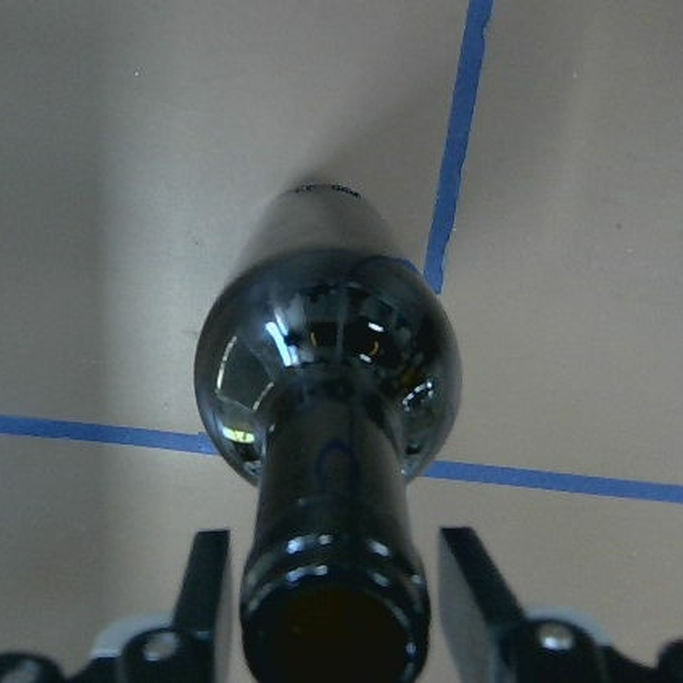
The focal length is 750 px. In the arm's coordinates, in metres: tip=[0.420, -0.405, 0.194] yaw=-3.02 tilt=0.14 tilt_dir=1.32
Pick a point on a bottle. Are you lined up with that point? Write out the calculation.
Bottle: pixel (327, 369)
Spot straight below the gripper: (325, 317)
Offset right in the picture ~ -0.001 m
Offset up in the picture ~ 0.034 m, ignoring height (the point only appears below the landing spot because of the viewpoint)
Picture right, in the arm's axes = (cos(yaw), sin(yaw)) = (cos(-3.02), sin(-3.02)) = (-0.993, -0.121)
Picture up, in the arm's axes = (-sin(yaw), cos(yaw)) = (0.121, -0.993)
Move = offset right * picture right + offset up * picture up = -0.001 * (-0.993, -0.121) + 0.034 * (0.121, -0.993) = (0.005, -0.034) m
Goal = tip + move = (0.420, -0.405) + (0.005, -0.034) = (0.425, -0.439) m
Length of the move = sqrt(0.005**2 + (-0.034)**2) = 0.034 m
Lined up (within 0.02 m)? 0.034 >= 0.02, so no
